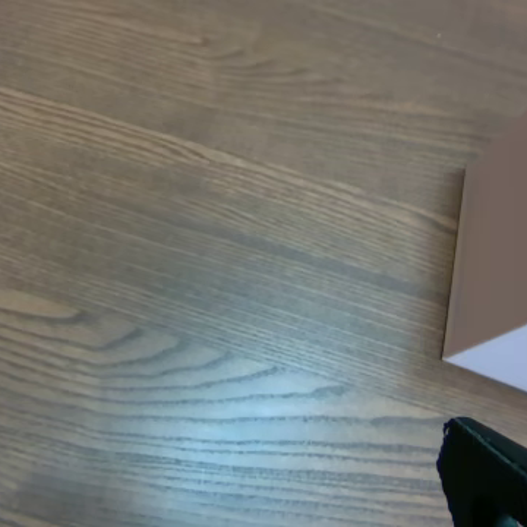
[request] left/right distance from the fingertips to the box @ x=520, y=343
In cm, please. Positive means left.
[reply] -18.1
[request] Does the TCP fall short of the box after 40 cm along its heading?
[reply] no
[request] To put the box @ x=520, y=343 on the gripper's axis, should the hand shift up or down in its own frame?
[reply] down
